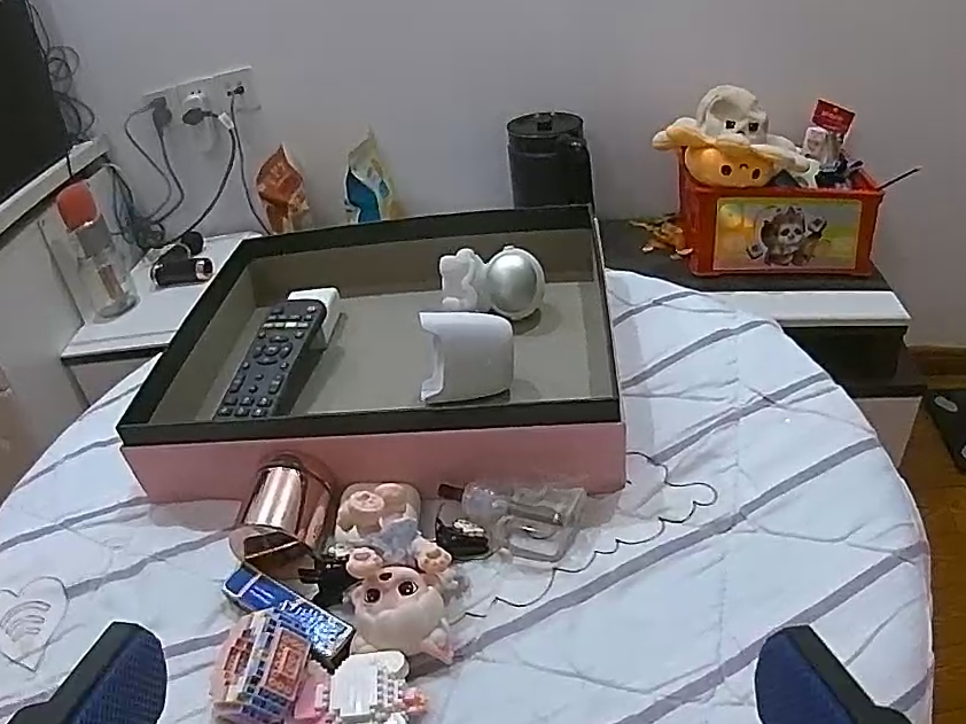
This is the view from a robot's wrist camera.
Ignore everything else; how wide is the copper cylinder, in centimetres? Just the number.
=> 4.5
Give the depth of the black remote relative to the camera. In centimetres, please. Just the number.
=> 44.6
